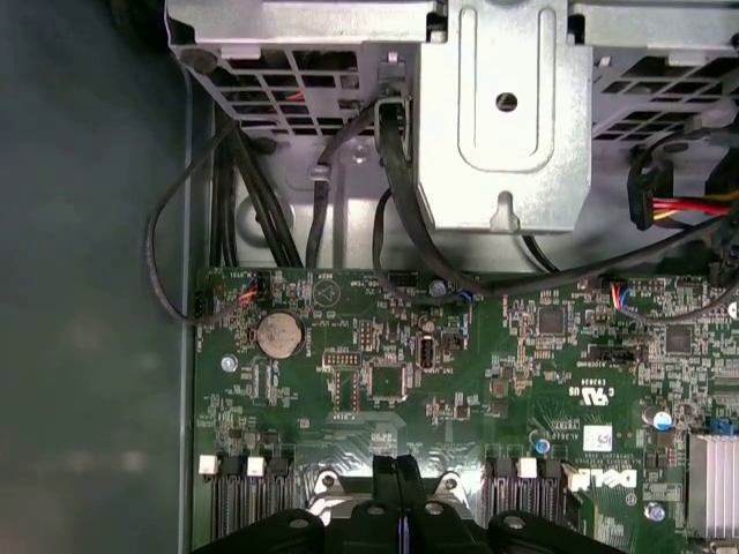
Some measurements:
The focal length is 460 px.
closer to camera (pixel (79, 446) vs pixel (186, 208)): pixel (79, 446)
nearest pick (pixel (166, 252), pixel (315, 167)): pixel (166, 252)
pixel (465, 70) camera range (cm): 12.6
pixel (213, 327) vs pixel (550, 70) closest: pixel (550, 70)
line length pixel (550, 70) to pixel (315, 167) (cm): 12.0
pixel (213, 327) to pixel (79, 446) straight line (cm): 8.3
